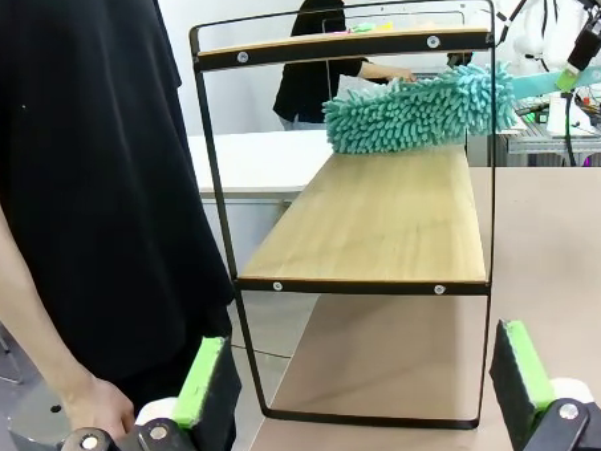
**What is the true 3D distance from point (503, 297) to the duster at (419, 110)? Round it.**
0.28 m

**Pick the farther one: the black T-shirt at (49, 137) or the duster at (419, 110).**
the duster

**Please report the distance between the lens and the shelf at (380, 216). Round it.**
0.47 m

